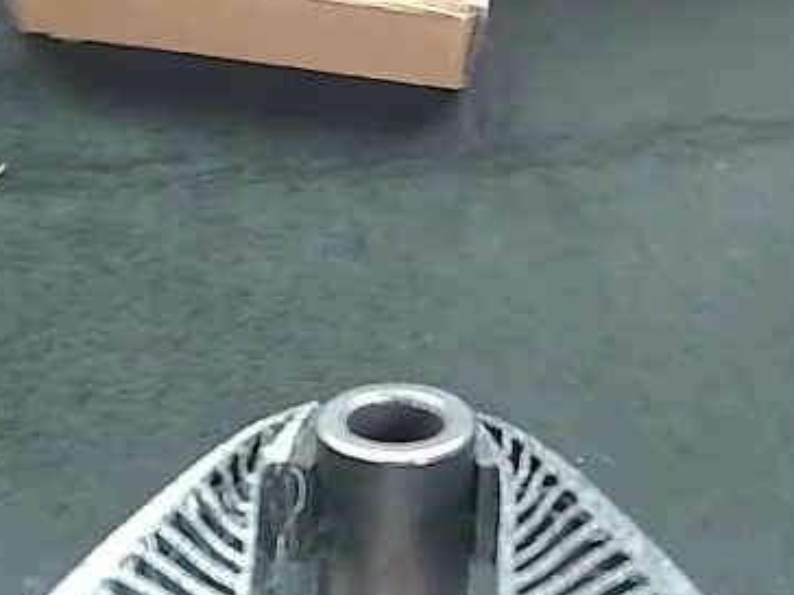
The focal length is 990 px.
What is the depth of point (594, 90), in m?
0.36
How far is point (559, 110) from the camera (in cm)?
35.7
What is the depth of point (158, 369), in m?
0.29
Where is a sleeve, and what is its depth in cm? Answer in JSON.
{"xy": [391, 548], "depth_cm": 11.9}
